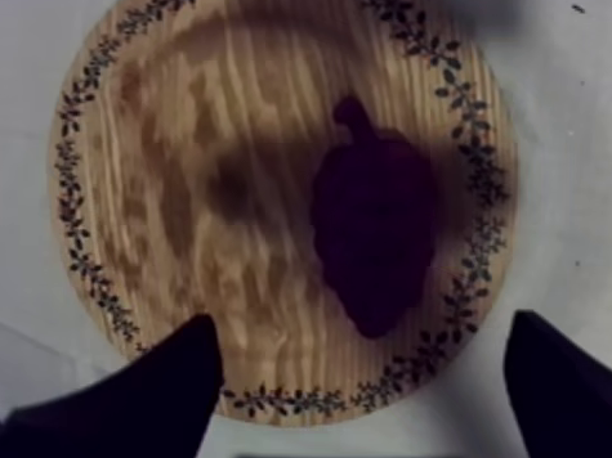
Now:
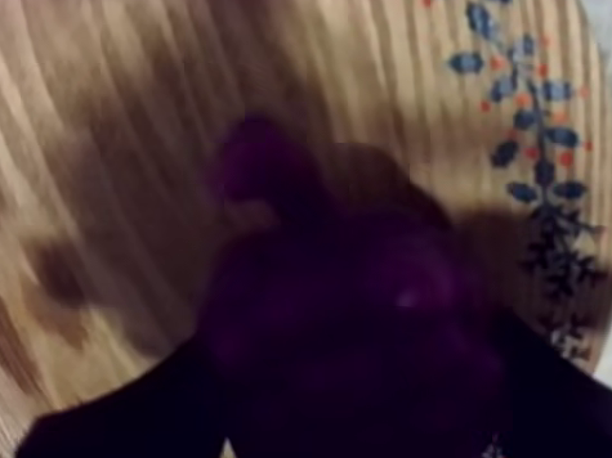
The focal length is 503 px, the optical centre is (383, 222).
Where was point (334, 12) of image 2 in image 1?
[391, 68]
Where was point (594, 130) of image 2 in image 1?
[497, 123]
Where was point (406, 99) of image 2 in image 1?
[417, 106]
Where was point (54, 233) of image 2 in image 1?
[240, 154]
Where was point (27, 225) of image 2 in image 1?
[225, 150]
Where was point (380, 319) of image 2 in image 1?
[395, 174]
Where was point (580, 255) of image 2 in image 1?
[495, 183]
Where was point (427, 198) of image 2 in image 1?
[423, 150]
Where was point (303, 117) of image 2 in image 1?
[374, 111]
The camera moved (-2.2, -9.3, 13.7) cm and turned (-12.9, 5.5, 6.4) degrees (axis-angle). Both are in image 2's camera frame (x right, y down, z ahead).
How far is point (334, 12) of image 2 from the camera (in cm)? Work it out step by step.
Match in image 1: (391, 68)
Lens distortion: too large to triangulate
Depth by eye: about 10.0 cm
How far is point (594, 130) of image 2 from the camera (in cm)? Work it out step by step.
Match in image 1: (497, 123)
Lens distortion: too large to triangulate
Depth by eye: about 10.7 cm
